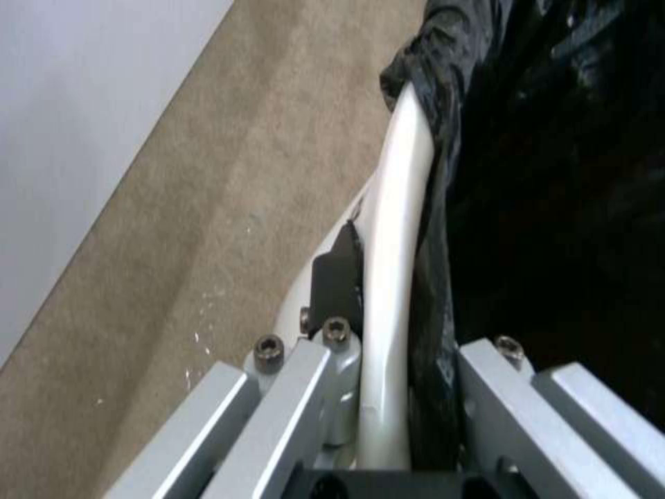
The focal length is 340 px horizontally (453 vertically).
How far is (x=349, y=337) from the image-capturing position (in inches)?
3.88

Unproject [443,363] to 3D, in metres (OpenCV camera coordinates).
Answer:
(0.029, 0.023, 0.089)

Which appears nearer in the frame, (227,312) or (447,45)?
(447,45)

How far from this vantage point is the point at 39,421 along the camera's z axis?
0.40 metres

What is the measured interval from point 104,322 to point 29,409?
0.339 feet

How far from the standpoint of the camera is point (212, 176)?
61.4cm

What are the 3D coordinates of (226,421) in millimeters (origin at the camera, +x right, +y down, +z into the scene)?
(-24, 29, 77)

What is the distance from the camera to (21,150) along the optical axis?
1.091ft

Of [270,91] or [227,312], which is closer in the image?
[227,312]

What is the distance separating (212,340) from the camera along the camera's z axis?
518 mm

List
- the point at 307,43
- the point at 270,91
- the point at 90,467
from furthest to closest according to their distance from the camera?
the point at 307,43
the point at 270,91
the point at 90,467

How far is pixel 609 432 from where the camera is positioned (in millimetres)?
67

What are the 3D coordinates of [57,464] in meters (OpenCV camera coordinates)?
(-0.323, 0.190, 0.397)

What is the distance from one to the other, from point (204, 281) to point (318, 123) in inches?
14.89

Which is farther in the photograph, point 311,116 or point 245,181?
point 311,116

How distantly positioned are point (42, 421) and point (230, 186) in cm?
36.2

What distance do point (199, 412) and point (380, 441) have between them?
1.82 inches

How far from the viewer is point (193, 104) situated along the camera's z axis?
65.1cm

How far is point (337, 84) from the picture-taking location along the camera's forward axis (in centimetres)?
83.9

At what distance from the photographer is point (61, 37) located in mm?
337

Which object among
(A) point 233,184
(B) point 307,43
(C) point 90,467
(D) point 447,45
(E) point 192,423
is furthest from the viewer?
(B) point 307,43

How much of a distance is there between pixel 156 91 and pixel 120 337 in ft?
0.98

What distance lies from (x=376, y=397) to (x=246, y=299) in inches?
19.54
